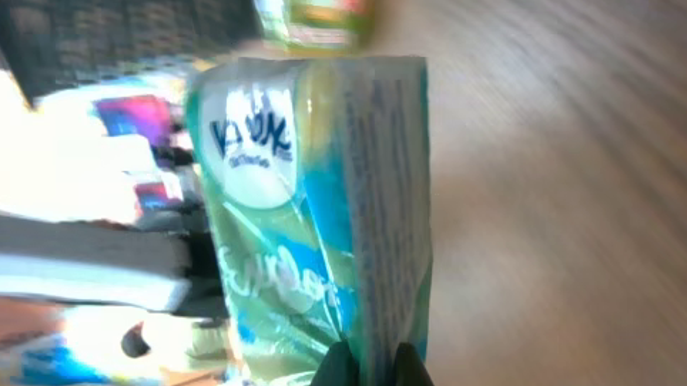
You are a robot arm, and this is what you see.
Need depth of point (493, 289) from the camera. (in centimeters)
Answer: 21.5 cm.
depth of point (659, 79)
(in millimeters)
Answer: I'd say 121 mm.
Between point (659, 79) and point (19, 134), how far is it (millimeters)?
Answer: I'd say 2577 mm.
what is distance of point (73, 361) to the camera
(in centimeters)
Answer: It's 300.4 cm away.
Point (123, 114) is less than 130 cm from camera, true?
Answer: No.
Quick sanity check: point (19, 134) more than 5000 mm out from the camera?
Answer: No.
